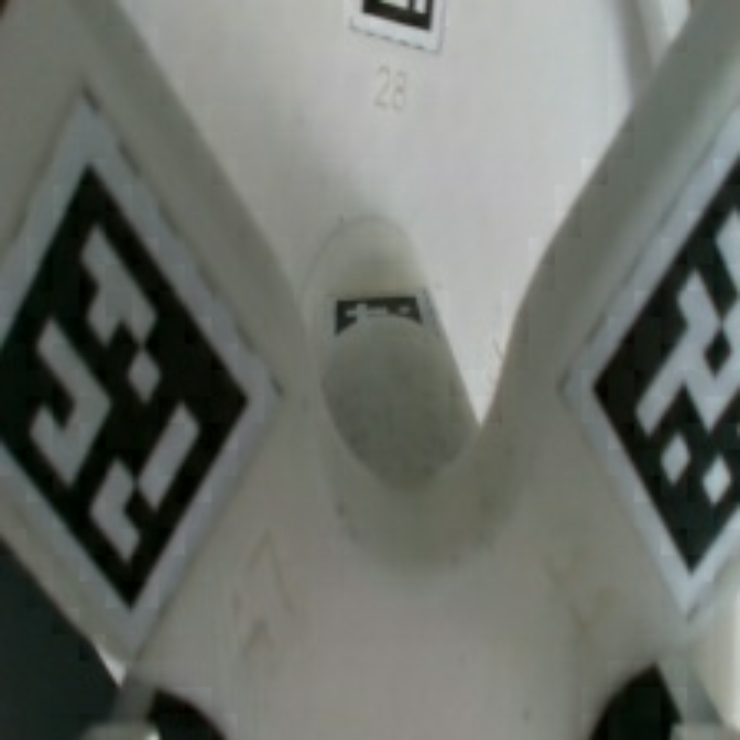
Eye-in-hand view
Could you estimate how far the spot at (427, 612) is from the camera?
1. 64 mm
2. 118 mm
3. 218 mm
1
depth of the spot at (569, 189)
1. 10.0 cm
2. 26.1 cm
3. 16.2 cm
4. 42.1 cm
3
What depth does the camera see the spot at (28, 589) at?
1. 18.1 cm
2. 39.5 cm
1
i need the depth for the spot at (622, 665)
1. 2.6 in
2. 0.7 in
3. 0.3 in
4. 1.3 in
1
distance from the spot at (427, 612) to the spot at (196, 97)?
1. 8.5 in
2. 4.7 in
2
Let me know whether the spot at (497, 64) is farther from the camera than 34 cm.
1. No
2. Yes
1
